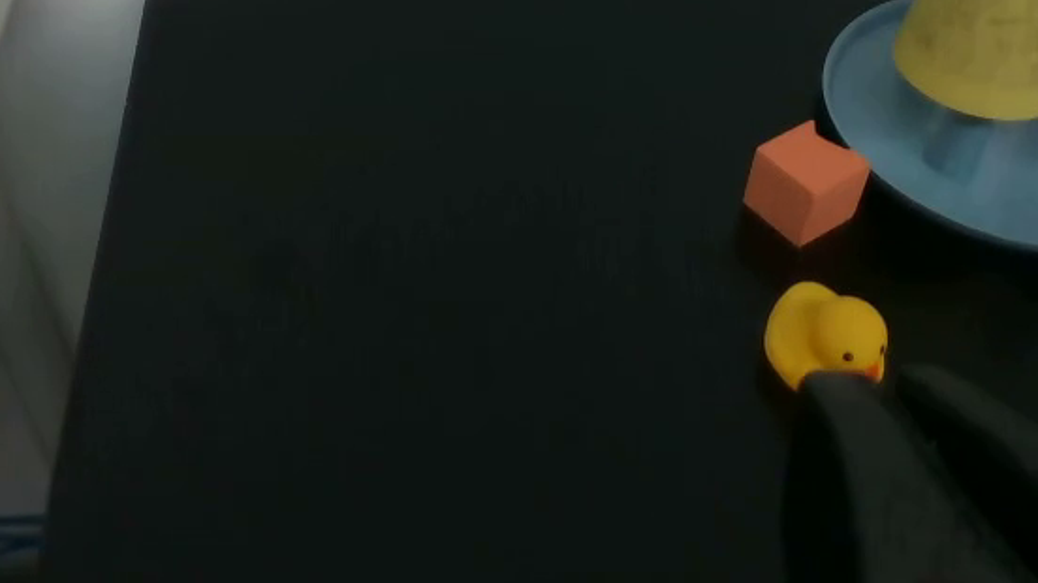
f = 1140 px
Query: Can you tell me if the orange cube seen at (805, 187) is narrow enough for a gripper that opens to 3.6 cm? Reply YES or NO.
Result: NO
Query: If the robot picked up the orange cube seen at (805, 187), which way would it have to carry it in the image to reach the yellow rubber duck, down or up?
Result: down
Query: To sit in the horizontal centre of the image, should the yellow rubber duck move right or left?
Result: left
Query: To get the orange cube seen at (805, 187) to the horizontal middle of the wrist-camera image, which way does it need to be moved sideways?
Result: left
